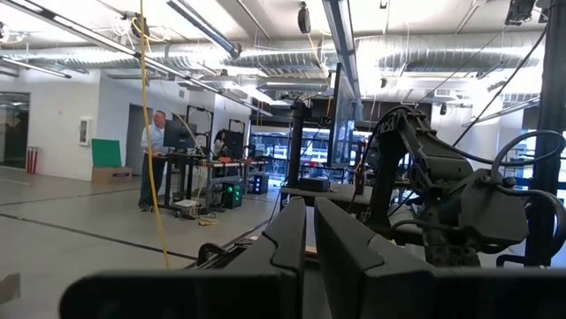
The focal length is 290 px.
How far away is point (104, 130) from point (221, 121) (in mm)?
2522

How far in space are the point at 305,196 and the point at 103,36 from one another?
4677mm

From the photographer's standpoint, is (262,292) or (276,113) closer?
(262,292)

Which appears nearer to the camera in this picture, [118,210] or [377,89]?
[118,210]

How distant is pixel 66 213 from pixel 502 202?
481.2 cm

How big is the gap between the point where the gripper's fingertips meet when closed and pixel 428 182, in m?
0.307

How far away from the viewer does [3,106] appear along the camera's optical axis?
5984 millimetres

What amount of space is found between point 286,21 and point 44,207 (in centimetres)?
426.0

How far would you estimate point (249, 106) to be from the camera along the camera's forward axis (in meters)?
5.799

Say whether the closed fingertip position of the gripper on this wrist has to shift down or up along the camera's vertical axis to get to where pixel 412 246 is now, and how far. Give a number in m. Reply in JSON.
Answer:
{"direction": "down", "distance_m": 0.301}

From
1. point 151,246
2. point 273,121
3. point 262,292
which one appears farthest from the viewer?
point 273,121

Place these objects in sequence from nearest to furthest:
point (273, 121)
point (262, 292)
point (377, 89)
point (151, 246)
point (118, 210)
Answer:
point (262, 292) < point (151, 246) < point (118, 210) < point (377, 89) < point (273, 121)

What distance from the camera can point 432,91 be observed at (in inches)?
184.16

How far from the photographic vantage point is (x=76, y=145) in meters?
6.014

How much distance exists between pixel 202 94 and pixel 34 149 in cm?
386.9

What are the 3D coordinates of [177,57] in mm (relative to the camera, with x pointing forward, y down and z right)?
(4672, -1723, -1772)

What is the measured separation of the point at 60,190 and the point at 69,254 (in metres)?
3.129

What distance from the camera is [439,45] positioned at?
11.671ft

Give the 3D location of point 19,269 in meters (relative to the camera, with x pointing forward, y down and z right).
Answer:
(2.261, 0.854, -2.121)

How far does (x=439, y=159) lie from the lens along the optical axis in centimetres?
38.7

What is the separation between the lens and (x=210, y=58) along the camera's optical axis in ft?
14.917

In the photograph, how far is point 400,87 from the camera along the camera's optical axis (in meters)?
4.738

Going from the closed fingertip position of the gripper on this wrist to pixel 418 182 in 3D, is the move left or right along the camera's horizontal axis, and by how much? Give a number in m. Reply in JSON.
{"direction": "right", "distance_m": 0.171}

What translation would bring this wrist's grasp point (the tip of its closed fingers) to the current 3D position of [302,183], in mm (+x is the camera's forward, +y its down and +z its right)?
(1202, 79, 66)

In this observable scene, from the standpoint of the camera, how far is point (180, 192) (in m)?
4.770

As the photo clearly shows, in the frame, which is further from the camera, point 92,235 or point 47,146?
point 47,146

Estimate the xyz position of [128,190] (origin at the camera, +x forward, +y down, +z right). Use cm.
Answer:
(548.8, 55.0, -302.0)
